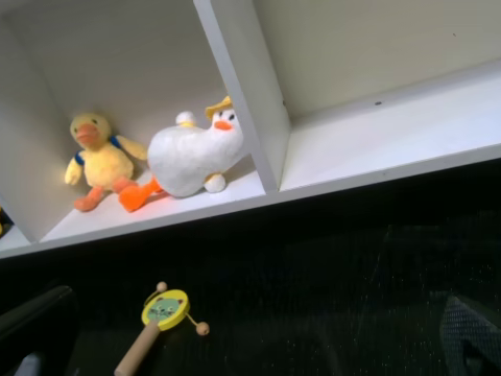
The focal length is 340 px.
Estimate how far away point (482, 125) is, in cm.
29.1
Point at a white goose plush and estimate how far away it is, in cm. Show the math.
Pixel: (193, 153)
Opposite edges: (168, 128), (191, 194)
Size in pixels = √((191 - 168)² + (194 - 128)²) = 70 px
Actual size ≈ 7.4 cm
Distance from the camera = focal length × actual size / size in pixels = 340 × 7.4 / 70 = 35.9 cm
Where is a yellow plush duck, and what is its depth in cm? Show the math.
Pixel: (104, 162)
Opposite edges: (71, 160), (133, 167)
Size in pixels = √((133 - 71)² + (167 - 160)²) = 62 px
Actual size ≈ 8.7 cm
Distance from the camera = focal length × actual size / size in pixels = 340 × 8.7 / 62 = 47.7 cm
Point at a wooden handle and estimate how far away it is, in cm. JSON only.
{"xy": [135, 355], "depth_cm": 30.7}
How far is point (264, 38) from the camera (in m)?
0.441
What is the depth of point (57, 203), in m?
0.459
